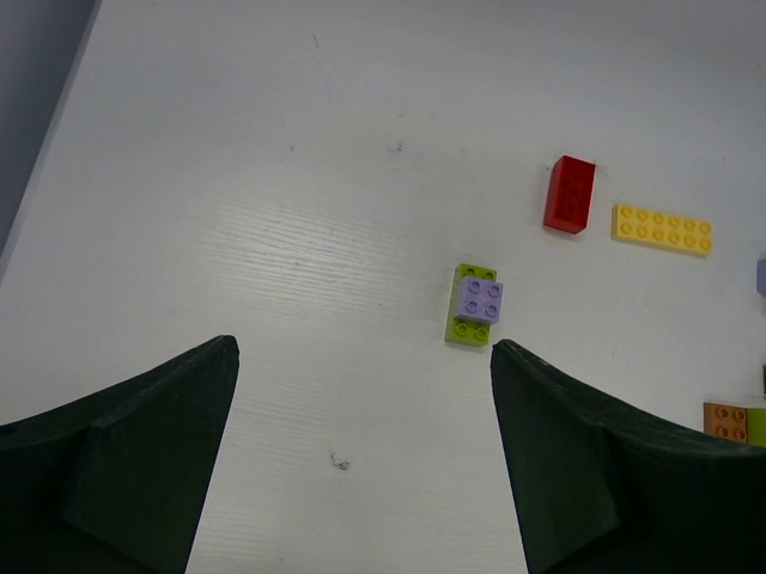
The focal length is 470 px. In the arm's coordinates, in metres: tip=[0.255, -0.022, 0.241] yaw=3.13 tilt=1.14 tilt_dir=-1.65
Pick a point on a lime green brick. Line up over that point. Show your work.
Lime green brick: pixel (461, 331)
Where the gripper would land: (329, 385)
Offset right in the picture ≈ 0.104 m
Offset up in the picture ≈ 0.043 m
Picture right, in the arm's axes = (cos(yaw), sin(yaw)) = (cos(3.13), sin(3.13)) = (-1.000, 0.012)
Picture up, in the arm's axes = (-sin(yaw), cos(yaw)) = (-0.012, -1.000)
Move = offset right · picture right + offset up · picture up = 0.104 · (-1.000, 0.012) + 0.043 · (-0.012, -1.000) = (-0.105, -0.042) m
Target = tip + move = (0.255, -0.022) + (-0.105, -0.042) = (0.150, -0.064) m
Distance to move = √((-0.105)² + (-0.042)²) = 0.113 m
Lined up before moving (within 0.02 m)? 0.113 ≥ 0.02, so no
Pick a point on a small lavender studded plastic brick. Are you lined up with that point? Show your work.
Small lavender studded plastic brick: pixel (480, 301)
Where the gripper would land: (329, 385)
Offset right in the picture ≈ 0.113 m
Offset up in the picture ≈ 0.064 m
Picture right, in the arm's axes = (cos(yaw), sin(yaw)) = (cos(3.13), sin(3.13)) = (-1.000, 0.012)
Picture up, in the arm's axes = (-sin(yaw), cos(yaw)) = (-0.012, -1.000)
Move = offset right · picture right + offset up · picture up = 0.113 · (-1.000, 0.012) + 0.064 · (-0.012, -1.000) = (-0.114, -0.063) m
Target = tip + move = (0.255, -0.022) + (-0.114, -0.063) = (0.141, -0.085) m
Distance to move = √((-0.114)² + (-0.063)²) = 0.130 m
Lined up (within 0.02 m)? 0.130 ≥ 0.02, so no
